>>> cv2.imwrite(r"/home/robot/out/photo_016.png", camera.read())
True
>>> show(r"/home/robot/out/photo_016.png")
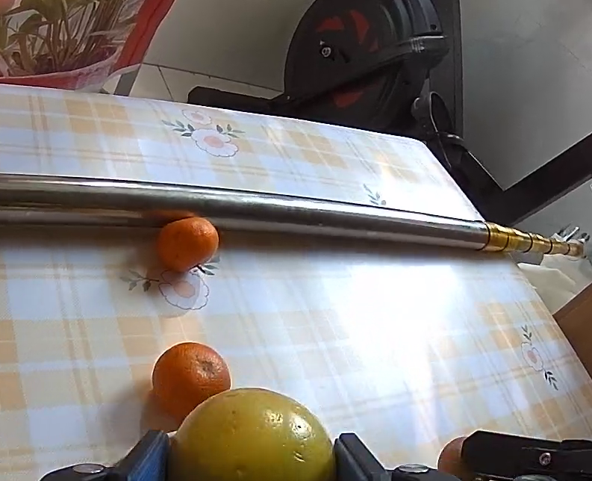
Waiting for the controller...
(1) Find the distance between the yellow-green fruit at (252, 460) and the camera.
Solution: 12 centimetres
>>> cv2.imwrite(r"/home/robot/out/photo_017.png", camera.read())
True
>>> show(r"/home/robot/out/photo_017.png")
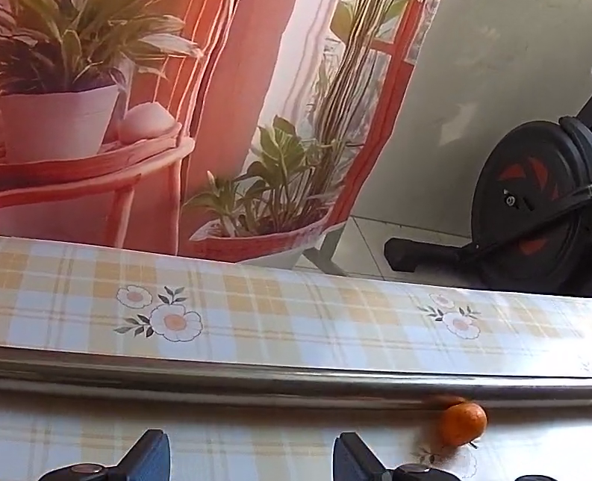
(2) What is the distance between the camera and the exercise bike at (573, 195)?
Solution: 116 centimetres
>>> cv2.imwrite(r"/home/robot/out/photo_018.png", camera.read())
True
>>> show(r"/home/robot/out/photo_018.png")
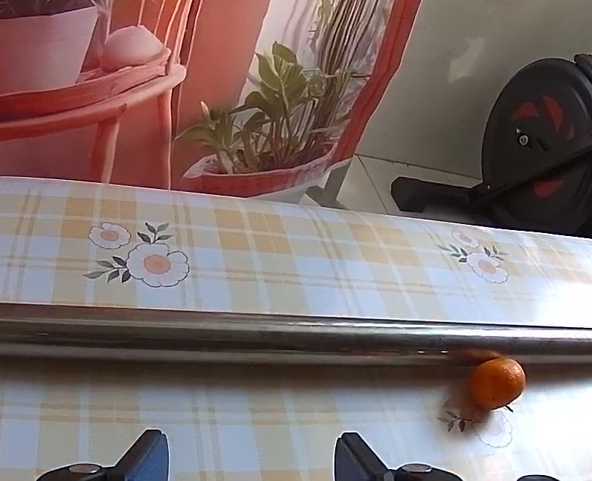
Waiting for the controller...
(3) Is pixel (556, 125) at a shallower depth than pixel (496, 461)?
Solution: Nope
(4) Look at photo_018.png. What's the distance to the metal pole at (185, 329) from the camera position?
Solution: 27 centimetres
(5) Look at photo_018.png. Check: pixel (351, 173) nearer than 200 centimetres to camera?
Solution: Yep
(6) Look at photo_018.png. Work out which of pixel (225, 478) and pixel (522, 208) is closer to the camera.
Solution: Pixel (225, 478)
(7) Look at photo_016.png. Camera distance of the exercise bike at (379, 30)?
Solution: 122 centimetres
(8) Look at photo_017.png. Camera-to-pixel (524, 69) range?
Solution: 145 centimetres
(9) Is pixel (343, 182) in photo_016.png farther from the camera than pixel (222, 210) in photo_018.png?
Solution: Yep
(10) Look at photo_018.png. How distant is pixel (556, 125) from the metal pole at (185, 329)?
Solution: 120 centimetres
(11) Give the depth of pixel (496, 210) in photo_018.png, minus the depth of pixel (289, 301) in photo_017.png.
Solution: 91 centimetres
